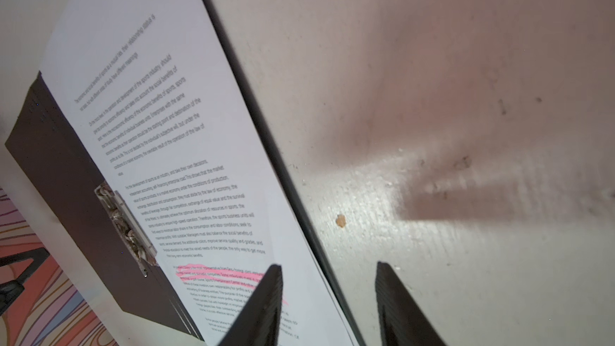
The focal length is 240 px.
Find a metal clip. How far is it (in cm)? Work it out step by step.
Position in the image: (132, 236)
Endpoints: (100, 184), (151, 265)
Size in the image = √((151 − 100)² + (265 − 184)²) = 96 px
Physical size ≈ 10.2 cm
Distance from the camera = focal length × physical size / size in the image = 240 × 10.2 / 96 = 25.5 cm
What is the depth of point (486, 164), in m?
0.085
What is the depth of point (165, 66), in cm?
14.1
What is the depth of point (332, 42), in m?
0.093
